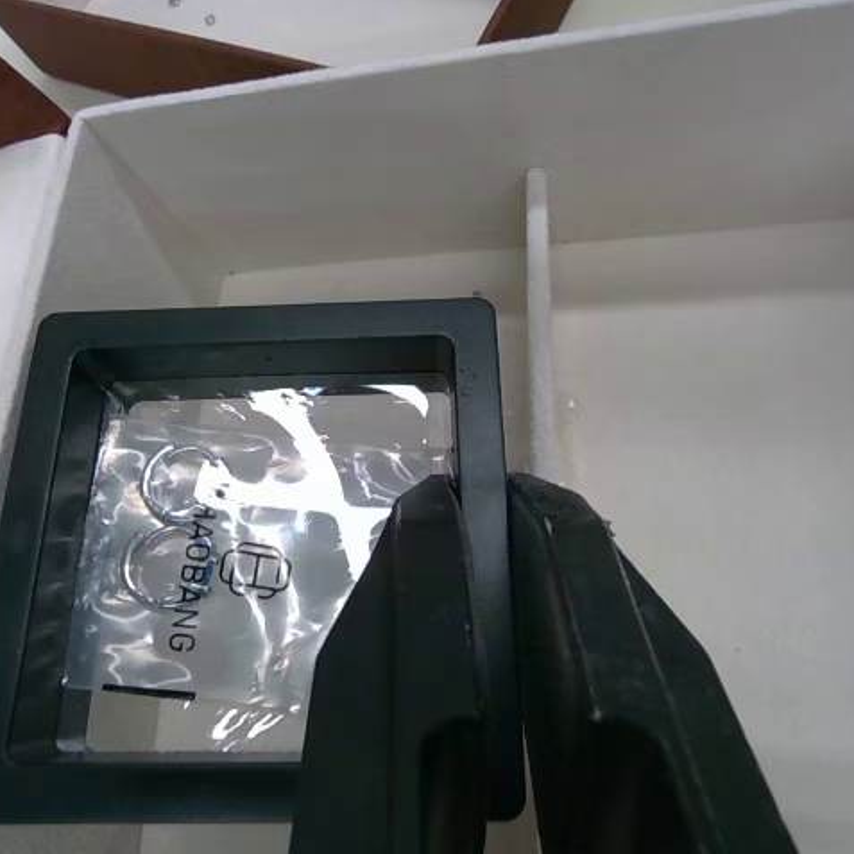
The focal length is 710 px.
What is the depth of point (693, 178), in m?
0.130
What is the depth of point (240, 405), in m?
0.108
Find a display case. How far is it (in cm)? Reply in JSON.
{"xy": [246, 552], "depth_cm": 10.1}
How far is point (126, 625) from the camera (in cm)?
9.8
